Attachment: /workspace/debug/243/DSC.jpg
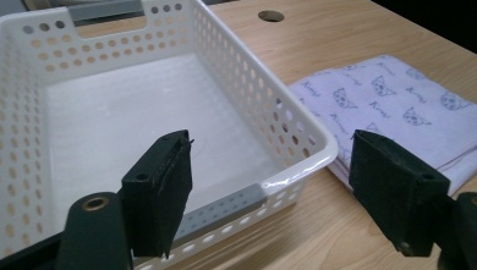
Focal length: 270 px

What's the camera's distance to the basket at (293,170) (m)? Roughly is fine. The basket at (293,170) sits about 0.16 metres away.
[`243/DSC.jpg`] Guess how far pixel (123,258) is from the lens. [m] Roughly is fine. The camera is 0.05 metres from pixel (123,258).
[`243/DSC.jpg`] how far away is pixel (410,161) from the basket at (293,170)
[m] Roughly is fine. They're about 0.09 metres apart.
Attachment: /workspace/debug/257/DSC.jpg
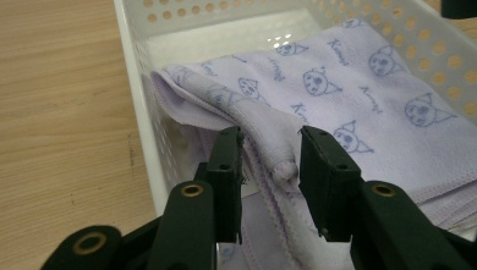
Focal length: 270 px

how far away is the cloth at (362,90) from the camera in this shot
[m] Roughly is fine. I'd say 0.20 metres.
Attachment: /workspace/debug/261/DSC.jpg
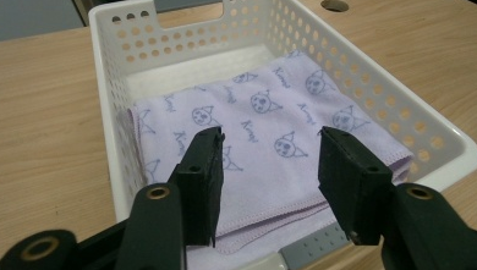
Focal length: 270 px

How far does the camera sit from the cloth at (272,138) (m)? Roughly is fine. Its depth is about 0.23 metres.
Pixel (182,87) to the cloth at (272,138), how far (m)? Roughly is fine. 0.14 metres
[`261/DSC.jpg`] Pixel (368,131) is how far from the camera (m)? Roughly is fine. 0.21 metres.
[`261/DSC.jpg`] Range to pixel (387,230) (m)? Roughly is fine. 0.07 metres, roughly.
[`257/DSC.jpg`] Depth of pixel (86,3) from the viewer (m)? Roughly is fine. 0.31 metres, roughly.
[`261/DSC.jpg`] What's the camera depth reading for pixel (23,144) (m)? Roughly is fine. Pixel (23,144) sits about 0.26 metres away.
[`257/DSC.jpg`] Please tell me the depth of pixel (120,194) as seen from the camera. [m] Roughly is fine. The camera is 0.19 metres from pixel (120,194).
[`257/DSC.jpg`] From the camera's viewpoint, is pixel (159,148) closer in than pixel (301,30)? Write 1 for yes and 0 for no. 1
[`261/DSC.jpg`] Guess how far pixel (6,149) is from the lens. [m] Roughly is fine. Around 0.26 metres.
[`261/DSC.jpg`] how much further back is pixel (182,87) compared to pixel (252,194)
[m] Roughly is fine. 0.12 metres farther.
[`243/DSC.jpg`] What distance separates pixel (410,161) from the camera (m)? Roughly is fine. Its depth is about 0.07 metres.
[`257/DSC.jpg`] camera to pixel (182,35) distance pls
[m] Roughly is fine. It's 0.28 metres away.
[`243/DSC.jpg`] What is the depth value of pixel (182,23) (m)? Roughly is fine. Around 0.35 metres.
